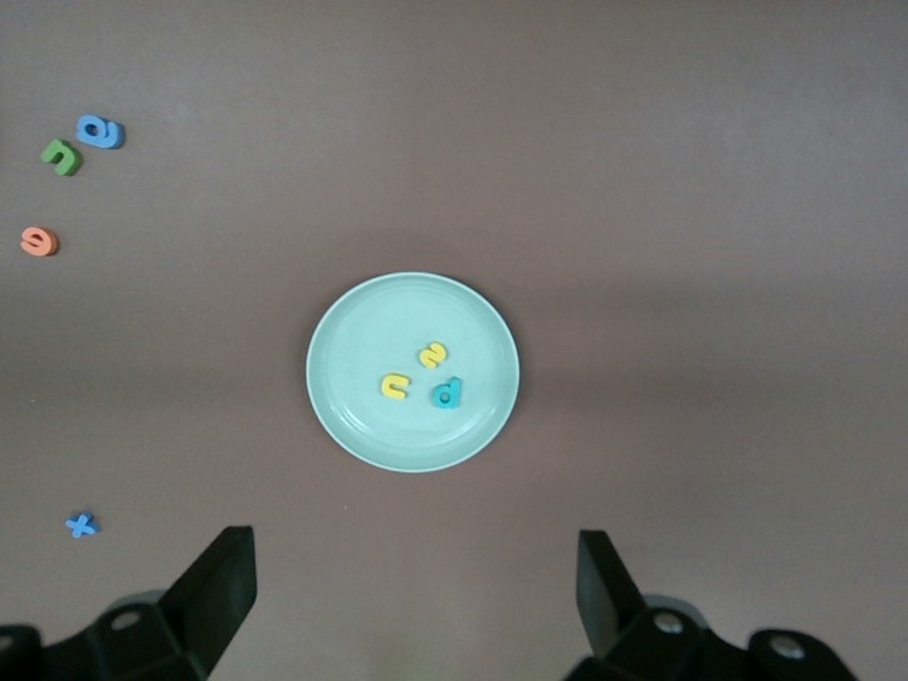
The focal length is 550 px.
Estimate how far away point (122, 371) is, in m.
0.534
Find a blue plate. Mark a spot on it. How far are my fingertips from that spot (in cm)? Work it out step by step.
Where the fingertips would meet: pixel (421, 542), depth ≈ 16.4 cm
Blue plate: pixel (412, 405), depth ≈ 54.5 cm
Forward = object depth - fingertip depth = 54.5 - 16.4 = 38.1 cm
Right of the fingertips ≈ -3.4 cm
Down from the fingertips ≈ 0.2 cm
Straight-line distance = sqrt(forward^2 + right^2 + down^2) = sqrt(38.1^2 + (-3.4)^2 + 0.2^2) = 38.3 cm
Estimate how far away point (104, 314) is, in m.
0.519
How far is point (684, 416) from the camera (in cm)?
55.9
